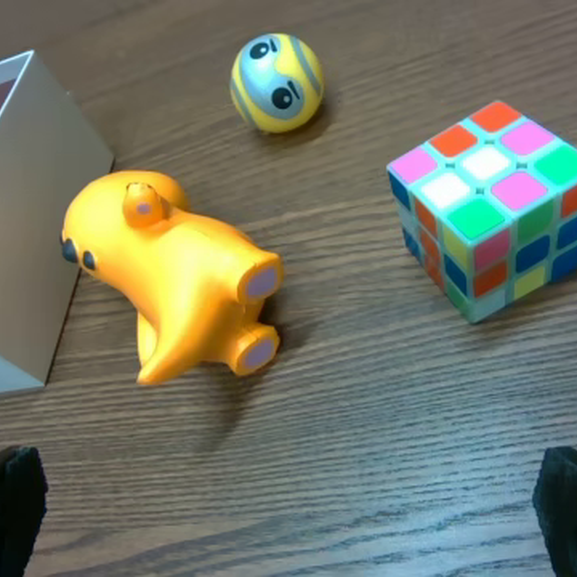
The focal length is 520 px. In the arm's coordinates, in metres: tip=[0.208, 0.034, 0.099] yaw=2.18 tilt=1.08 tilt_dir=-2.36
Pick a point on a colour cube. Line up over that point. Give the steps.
Colour cube: at (496, 183)
Spot straight below the gripper: (380, 563)
Offset right in the image ≈ 0.064 m
Offset up in the image ≈ 0.114 m
Image right, in the arm's axes = (cos(yaw), sin(yaw)) = (cos(2.18), sin(2.18)) = (-0.572, 0.820)
Image up, in the arm's axes = (-sin(yaw), cos(yaw)) = (-0.820, -0.572)
Move = offset right * image right + offset up * image up = 0.064 * (-0.572, 0.820) + 0.114 * (-0.820, -0.572) = (-0.130, -0.013) m
Target = tip + move = (0.208, 0.034) + (-0.130, -0.013) = (0.078, 0.021) m
Distance to move = sqrt((-0.130)^2 + (-0.013)^2) = 0.131 m
Lined up before moving (within 0.02 m)? 0.131 >= 0.02, so no
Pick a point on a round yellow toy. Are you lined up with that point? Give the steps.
Round yellow toy: at (278, 87)
Spot straight below the gripper: (380, 563)
Offset right in the image ≈ -0.028 m
Offset up in the image ≈ 0.241 m
Image right, in the arm's axes = (cos(yaw), sin(yaw)) = (cos(2.18), sin(2.18)) = (-0.572, 0.820)
Image up, in the arm's axes = (-sin(yaw), cos(yaw)) = (-0.820, -0.572)
Move = offset right * image right + offset up * image up = -0.028 * (-0.572, 0.820) + 0.241 * (-0.820, -0.572) = (-0.182, -0.161) m
Target = tip + move = (0.208, 0.034) + (-0.182, -0.161) = (0.026, -0.127) m
Distance to move = sqrt((-0.182)^2 + (-0.161)^2) = 0.243 m
Lined up (within 0.02 m)? 0.243 >= 0.02, so no
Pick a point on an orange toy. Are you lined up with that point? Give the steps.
Orange toy: at (185, 265)
Spot straight below the gripper: (380, 563)
Offset right in the image ≈ -0.060 m
Offset up in the image ≈ 0.104 m
Image right, in the arm's axes = (cos(yaw), sin(yaw)) = (cos(2.18), sin(2.18)) = (-0.572, 0.820)
Image up, in the arm's axes = (-sin(yaw), cos(yaw)) = (-0.820, -0.572)
Move = offset right * image right + offset up * image up = -0.060 * (-0.572, 0.820) + 0.104 * (-0.820, -0.572) = (-0.051, -0.109) m
Target = tip + move = (0.208, 0.034) + (-0.051, -0.109) = (0.157, -0.075) m
Distance to move = sqrt((-0.051)^2 + (-0.109)^2) = 0.120 m
Lined up (within 0.02 m)? 0.120 >= 0.02, so no
